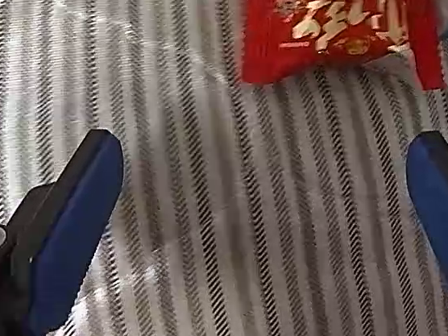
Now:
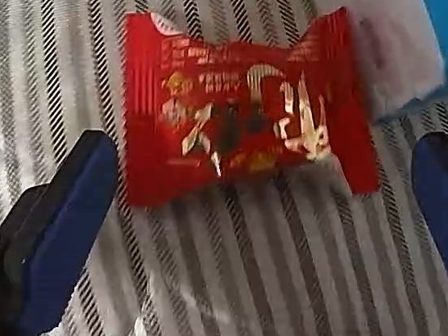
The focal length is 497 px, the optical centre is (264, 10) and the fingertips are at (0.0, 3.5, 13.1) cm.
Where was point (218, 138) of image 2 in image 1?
[325, 25]
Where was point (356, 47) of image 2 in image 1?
out of view
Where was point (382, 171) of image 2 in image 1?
[443, 75]
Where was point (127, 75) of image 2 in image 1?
out of view
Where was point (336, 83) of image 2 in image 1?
out of view
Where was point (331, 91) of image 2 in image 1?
[410, 1]
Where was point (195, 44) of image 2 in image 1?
out of view
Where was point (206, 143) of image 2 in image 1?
[315, 28]
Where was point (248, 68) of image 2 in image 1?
out of view
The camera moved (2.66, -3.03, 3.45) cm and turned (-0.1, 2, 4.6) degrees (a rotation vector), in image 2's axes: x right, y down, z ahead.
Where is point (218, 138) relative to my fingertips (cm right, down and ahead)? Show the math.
Match in image 1: (325, 25)
Lens distortion: small
With the camera's turn undone = (325, 25) rotated by (0.1, -2, -4.6) degrees = (308, 20)
Parallax in y = 20 - 138 = -118 px
Pixels from centre = 20 - 10 = 10 px
Depth = (focal length * move down - pixels from centre * move ahead) / parallax = (497 * (-3.03) - 10 * 3.45) / (-118) = (-1505.91 - 34.5) / (-118) = -1540.41 / (-118) = 13.1 cm
Right of the camera ≈ -1.3 cm
Down from the camera ≈ 3.5 cm
Offset = (right, down, depth) - fingertips = (-1.3, 3.5, 13.1) - (0.0, 3.5, 13.1) = (-1.3, 0.0, 0.0) cm
Is that point where the fingertips would close? yes
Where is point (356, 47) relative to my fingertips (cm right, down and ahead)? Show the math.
Match in image 1: out of view, so can't triangulate
Depth ≈ 14.6 cm
Right of the camera = (x - centre x) * depth / focal length = (356 - 264) * 14.6 / 497 = 2.7 cm
Down from the camera = (y - centre y) * depth / focal length = (47 - 10) * 14.6 / 497 = 1.1 cm
Offset = (right, down, depth) - fingertips = (2.7, 1.1, 14.6) - (0.0, 3.5, 13.1) = (2.7, -2.4, 1.5) cm
Is that point where the fingertips would close? no
